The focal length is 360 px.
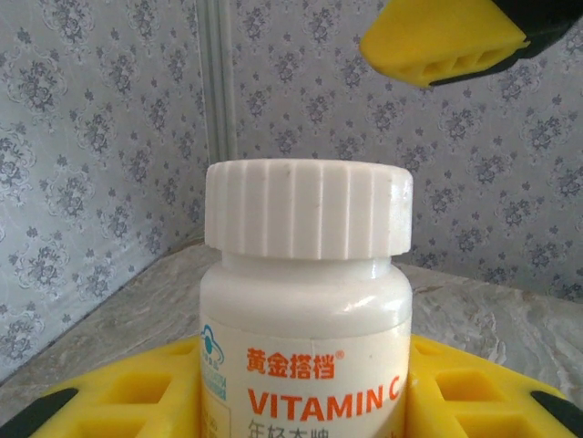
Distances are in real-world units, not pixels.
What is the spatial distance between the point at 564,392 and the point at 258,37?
65.4 cm

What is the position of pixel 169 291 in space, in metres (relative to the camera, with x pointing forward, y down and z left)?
(0.534, 0.108, 0.189)

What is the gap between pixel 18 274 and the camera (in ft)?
1.291

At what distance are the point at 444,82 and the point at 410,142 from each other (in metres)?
0.449

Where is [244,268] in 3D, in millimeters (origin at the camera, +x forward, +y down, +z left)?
(61, 8, 9)

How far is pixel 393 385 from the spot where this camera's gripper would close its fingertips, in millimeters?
35

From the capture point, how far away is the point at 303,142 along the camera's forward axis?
656mm

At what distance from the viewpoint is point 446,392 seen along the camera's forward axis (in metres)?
0.068

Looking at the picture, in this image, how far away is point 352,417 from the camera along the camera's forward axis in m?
0.058

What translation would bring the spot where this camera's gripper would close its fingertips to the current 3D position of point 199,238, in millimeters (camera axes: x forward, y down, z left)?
(574, 0, 182)

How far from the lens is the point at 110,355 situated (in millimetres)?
428

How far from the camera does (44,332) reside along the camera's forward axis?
1.426ft

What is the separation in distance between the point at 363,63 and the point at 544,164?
0.315 m

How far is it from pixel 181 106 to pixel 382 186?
60.5 cm

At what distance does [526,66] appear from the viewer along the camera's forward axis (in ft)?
1.603

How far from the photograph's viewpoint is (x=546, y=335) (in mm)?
474

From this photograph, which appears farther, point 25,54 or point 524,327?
point 524,327

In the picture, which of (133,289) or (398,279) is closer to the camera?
(398,279)

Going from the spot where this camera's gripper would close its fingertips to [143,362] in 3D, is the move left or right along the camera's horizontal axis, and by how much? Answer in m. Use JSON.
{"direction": "left", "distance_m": 0.032}

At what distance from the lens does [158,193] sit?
586 mm

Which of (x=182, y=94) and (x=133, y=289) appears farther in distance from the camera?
(x=182, y=94)

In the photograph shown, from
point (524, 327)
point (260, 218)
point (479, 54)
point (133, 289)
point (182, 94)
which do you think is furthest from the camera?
point (182, 94)

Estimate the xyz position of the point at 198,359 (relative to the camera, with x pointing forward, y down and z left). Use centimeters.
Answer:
(7.5, 2.9, 2.1)

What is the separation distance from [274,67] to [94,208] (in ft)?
1.206

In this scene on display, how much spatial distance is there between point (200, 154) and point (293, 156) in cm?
17.5

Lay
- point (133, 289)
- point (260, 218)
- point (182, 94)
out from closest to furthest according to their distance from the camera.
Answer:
point (260, 218)
point (133, 289)
point (182, 94)

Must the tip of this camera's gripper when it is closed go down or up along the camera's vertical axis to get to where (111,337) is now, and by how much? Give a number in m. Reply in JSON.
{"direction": "down", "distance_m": 0.116}
